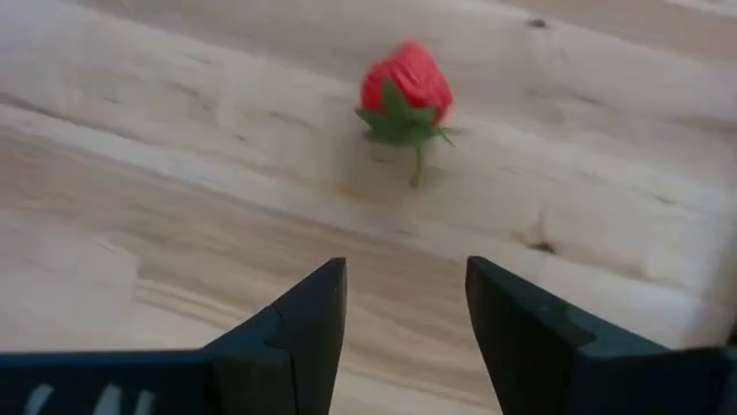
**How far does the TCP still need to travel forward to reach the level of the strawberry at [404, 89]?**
3.7 cm

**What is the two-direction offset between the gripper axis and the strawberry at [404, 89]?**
0.1 cm to the left and 4.9 cm up

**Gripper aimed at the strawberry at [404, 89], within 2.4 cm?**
no

